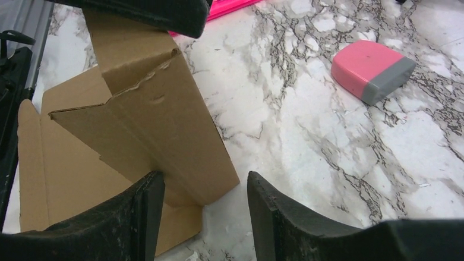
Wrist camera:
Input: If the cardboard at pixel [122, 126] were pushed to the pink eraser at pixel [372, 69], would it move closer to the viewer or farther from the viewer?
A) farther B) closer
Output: A) farther
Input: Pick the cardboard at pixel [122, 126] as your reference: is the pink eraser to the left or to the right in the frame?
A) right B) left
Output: A) right
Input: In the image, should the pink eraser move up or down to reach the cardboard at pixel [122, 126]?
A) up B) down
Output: B) down
